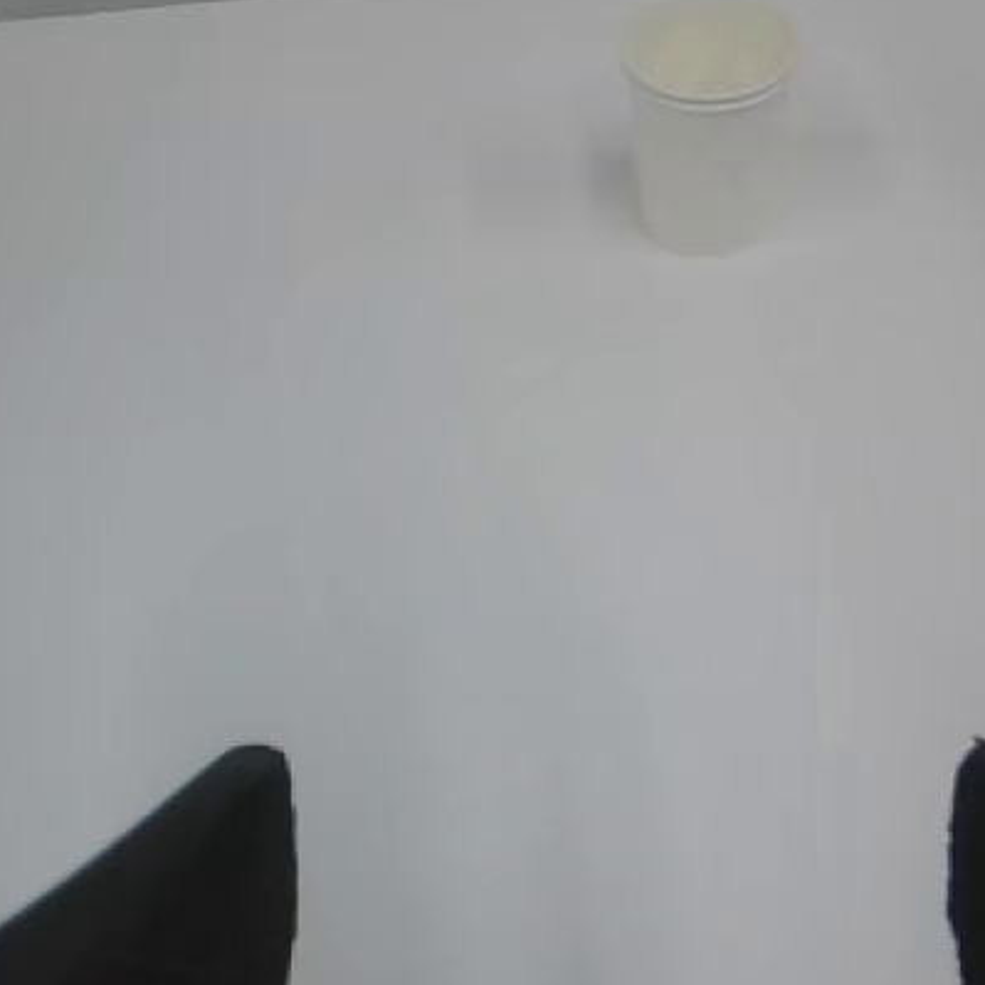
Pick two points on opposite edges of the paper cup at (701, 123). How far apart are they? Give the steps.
Actual size ≈ 5.8 cm
Endpoints: (635, 123), (783, 123)
Size in the image = 783 - 635 = 148 px
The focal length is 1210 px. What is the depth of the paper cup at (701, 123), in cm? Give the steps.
Depth = focal length × actual size / size in the image = 1210 × 5.8 / 148 = 47.4 cm
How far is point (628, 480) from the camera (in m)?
0.446
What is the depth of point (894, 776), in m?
0.372
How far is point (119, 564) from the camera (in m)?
0.427
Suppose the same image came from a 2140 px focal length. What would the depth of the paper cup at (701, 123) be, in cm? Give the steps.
Depth = focal length × actual size / size in the image = 2140 × 5.8 / 148 = 83.9 cm
